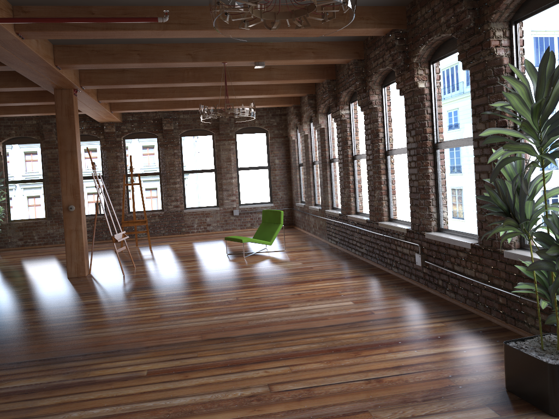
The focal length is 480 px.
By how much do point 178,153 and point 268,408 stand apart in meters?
10.5

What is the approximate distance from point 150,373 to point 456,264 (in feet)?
10.5

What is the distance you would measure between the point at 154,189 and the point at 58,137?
17.1ft

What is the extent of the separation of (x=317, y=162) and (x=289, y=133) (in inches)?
92.6

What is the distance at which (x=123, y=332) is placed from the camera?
15.8 ft

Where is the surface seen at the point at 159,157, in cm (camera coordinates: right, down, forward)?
(-321, -80, 1297)

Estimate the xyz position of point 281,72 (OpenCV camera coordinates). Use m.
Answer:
(0.04, -2.01, 8.48)

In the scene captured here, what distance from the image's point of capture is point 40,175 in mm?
12495

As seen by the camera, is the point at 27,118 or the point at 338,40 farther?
the point at 27,118

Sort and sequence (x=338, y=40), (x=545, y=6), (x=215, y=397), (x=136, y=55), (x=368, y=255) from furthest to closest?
(x=368, y=255)
(x=338, y=40)
(x=136, y=55)
(x=545, y=6)
(x=215, y=397)

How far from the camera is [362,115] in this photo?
8.11 meters

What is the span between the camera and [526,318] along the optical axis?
13.2ft

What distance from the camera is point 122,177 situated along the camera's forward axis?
12707 mm

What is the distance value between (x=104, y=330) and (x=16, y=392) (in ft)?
4.59

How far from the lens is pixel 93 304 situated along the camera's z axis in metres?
6.06

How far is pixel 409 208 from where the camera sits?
6.50 meters

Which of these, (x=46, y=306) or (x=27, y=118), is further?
(x=27, y=118)

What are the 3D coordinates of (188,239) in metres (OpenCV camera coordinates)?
(-2.26, 1.31, 12.04)

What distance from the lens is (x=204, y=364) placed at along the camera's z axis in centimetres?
387

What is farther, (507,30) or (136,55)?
(136,55)

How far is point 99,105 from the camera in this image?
31.6ft

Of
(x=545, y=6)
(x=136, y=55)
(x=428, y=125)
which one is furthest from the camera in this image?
(x=136, y=55)

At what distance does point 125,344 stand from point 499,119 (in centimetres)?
396
